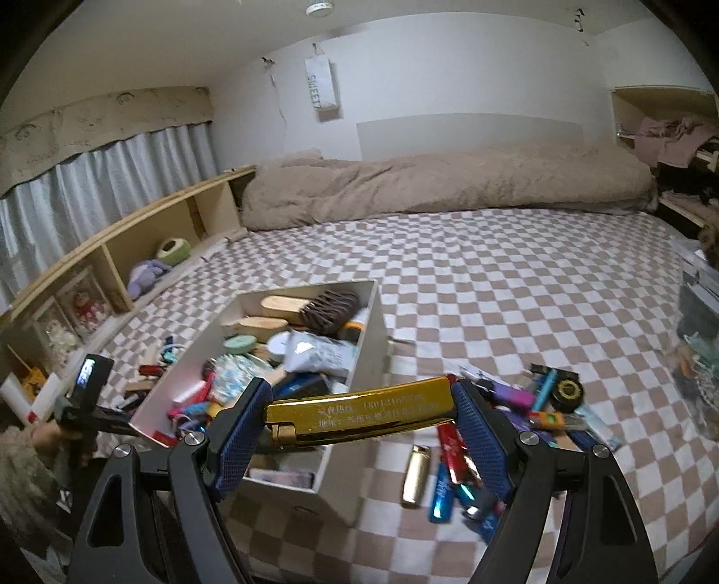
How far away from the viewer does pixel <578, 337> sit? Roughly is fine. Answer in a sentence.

Along the camera's viewing axis, pixel <578, 337> is 14 in out.

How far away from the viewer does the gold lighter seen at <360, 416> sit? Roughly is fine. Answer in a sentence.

Along the camera's viewing axis, the gold lighter seen at <360, 416> is 4 in out.

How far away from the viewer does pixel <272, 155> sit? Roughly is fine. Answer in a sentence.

Along the camera's viewing axis, pixel <272, 155> is 51 in out.

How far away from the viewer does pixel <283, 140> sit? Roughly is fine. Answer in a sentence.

Along the camera's viewing axis, pixel <283, 140> is 49 in out.

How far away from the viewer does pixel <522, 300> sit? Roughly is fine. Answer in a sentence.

Along the camera's viewing axis, pixel <522, 300> is 18 in out.

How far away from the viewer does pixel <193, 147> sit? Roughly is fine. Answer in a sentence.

Along the camera's viewing axis, pixel <193, 147> is 45 in out.

